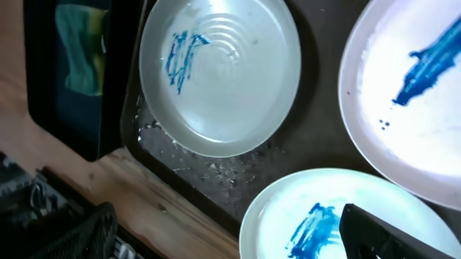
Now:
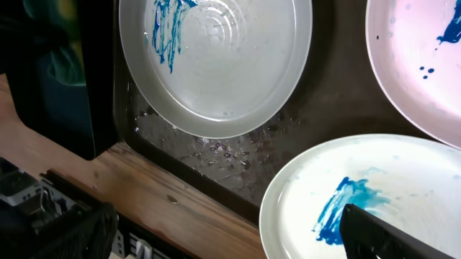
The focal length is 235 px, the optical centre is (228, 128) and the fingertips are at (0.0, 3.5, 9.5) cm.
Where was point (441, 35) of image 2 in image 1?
[394, 98]
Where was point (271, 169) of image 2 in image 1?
[255, 189]
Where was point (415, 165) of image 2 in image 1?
[374, 198]
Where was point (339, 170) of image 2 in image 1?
[313, 196]
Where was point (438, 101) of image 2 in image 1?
[392, 149]
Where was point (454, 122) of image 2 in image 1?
[404, 167]
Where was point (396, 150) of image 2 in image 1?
[359, 184]
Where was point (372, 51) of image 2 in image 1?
[343, 102]
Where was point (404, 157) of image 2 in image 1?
[365, 191]
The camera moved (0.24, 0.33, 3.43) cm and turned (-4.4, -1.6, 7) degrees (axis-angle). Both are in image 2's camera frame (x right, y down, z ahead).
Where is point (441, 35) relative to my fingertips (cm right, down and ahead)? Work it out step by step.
Same point in image 1: (394, 98)
Lens distortion: small
Without the rotation = (394, 98) rotated by (4.4, 1.6, -7) degrees = (401, 57)
Disparity in x = 401 - 441 = -40 px
Pixels from centre = 401 - 228 = 173 px
Depth = (focal length · move right - pixels from centre · move ahead) / disparity = (235 · 0.24 - 173 · 3.43) / (-40) = (56.4 - 593.39) / (-40) = -536.99 / (-40) = 13.4 cm
Right of the camera ≈ 12.3 cm
Down from the camera ≈ -5.4 cm
From the fingertips = (right, down, depth) - fingertips = (12.3, -5.4, 13.4) - (0.0, 3.5, 9.5) = (12.3, -8.9, 3.9) cm
Between the fingers? no
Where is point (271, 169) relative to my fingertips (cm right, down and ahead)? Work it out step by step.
Same point in image 1: (255, 189)
Lens distortion: small
Without the rotation = (255, 189) rotated by (4.4, 1.6, -7) degrees = (267, 166)
Disparity in x = 267 - 271 = -4 px, too small to triangulate
Depth by eye ≈ 23.0 cm
Right of the camera = (x - centre x) · depth / focal length = (271 - 228) · 23.0 / 235 = 4.2 cm
Down from the camera = (y - centre y) · depth / focal length = (169 - 128) · 23.0 / 235 = 4.0 cm
From the fingertips = (right, down, depth) - fingertips = (4.2, 4.0, 23.0) - (0.0, 3.5, 9.5) = (4.2, 0.5, 13.5) cm
Between the fingers? no
